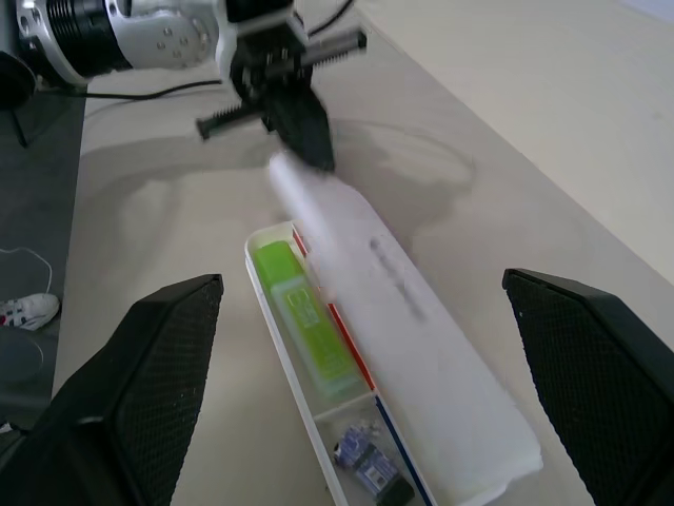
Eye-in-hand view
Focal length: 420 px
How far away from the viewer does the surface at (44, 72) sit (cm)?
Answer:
The surface at (44, 72) sits about 30 cm away.
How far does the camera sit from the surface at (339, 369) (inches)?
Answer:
The depth is 9 in.
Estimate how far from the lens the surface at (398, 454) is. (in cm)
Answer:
The depth is 21 cm.
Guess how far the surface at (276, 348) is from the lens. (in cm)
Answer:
About 25 cm.
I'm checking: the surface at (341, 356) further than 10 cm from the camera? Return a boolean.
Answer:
True
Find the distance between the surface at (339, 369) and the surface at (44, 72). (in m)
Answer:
Roughly 0.30 m.
